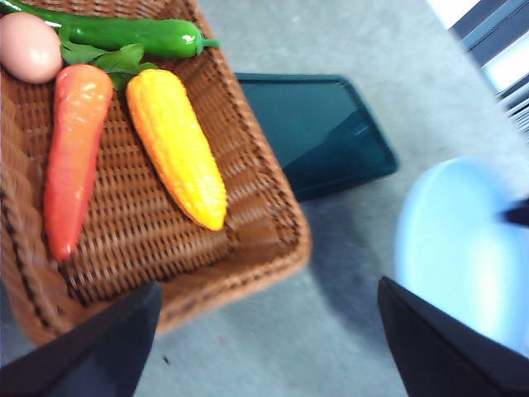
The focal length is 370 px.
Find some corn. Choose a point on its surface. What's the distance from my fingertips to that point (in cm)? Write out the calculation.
Where the fingertips would meet: at (273, 289), depth ≈ 12.3 cm
Corn: at (178, 148), depth ≈ 28.3 cm
Ahead = object depth − fingertip depth = 28.3 − 12.3 = 16.0 cm
Right of the fingertips ≈ -7.0 cm
Down from the fingertips ≈ -6.8 cm
Straight-line distance = √(ahead² + right² + down²) = √(16.0² + (-7.0)² + (-6.8)²) = 18.7 cm
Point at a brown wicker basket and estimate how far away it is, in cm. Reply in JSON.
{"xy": [265, 214], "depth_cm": 31.0}
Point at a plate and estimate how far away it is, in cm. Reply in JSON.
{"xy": [455, 248], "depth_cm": 34.0}
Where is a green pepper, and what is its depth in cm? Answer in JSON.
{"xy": [133, 33], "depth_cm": 31.5}
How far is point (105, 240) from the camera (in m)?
0.27
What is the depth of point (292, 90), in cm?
48.1
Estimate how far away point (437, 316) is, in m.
0.09
